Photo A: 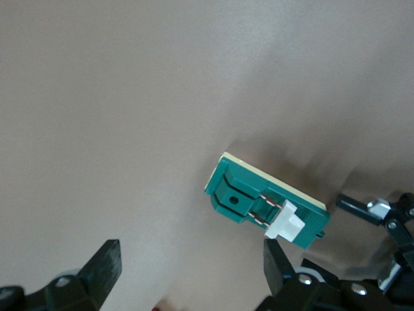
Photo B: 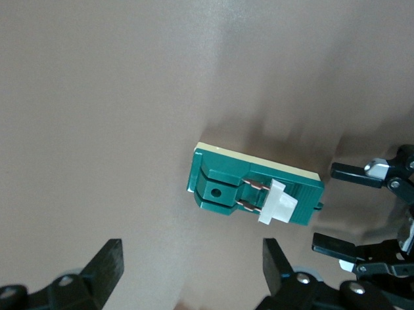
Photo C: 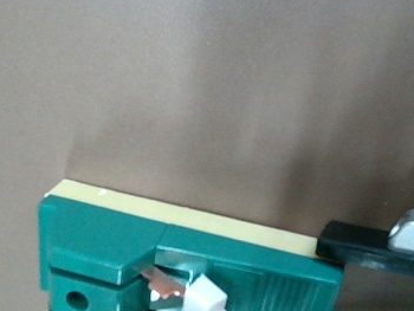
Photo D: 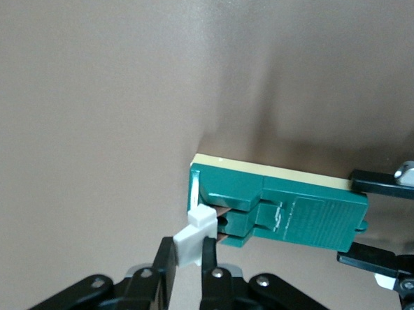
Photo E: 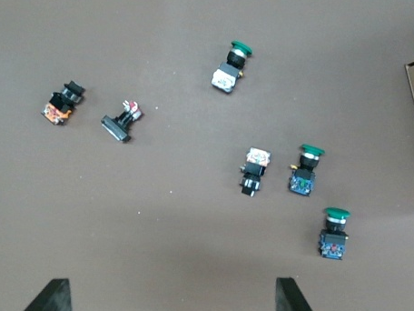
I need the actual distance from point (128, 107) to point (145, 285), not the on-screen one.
31.2 cm.

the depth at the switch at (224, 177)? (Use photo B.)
20.5 cm.

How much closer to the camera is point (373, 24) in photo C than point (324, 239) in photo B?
7.8 cm.

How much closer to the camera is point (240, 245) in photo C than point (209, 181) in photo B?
4.2 cm.

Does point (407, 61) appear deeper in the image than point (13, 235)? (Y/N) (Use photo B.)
N.

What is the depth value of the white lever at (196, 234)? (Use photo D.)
15.3 cm.

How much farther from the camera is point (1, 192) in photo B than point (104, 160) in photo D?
9.8 cm.

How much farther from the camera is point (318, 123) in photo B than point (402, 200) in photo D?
3.0 cm.

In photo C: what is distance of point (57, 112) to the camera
18.8 cm.

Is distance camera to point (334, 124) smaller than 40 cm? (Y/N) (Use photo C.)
Y.

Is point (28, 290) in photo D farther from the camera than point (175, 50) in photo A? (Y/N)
Y.

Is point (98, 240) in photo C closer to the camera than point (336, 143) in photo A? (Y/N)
Y.

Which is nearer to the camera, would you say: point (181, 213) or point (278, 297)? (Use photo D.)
Point (278, 297).

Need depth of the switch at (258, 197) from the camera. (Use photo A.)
23.3 cm.

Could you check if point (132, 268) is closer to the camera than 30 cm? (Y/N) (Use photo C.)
Y.

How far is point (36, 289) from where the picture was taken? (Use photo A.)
42.1 cm.

